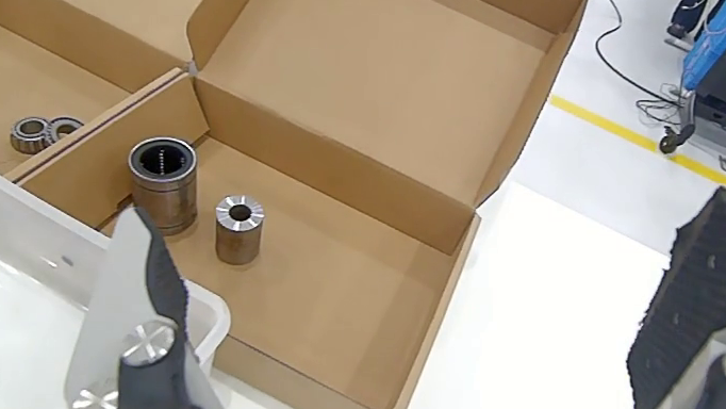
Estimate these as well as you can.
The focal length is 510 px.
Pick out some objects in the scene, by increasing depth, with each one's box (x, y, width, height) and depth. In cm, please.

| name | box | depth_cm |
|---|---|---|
| metal cylindrical bushing | [215, 195, 49, 70] | 42.6 |
| metal cylindrical bushing | [128, 137, 70, 98] | 43.0 |
| metal cylindrical bushing | [10, 117, 42, 37] | 44.4 |

